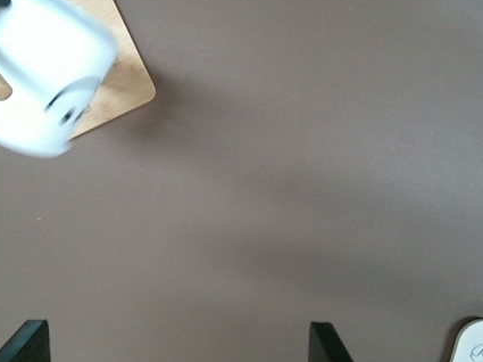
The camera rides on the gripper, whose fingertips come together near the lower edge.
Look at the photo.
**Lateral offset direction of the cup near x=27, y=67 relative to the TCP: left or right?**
left

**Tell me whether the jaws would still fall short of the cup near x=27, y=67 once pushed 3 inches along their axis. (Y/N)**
Y

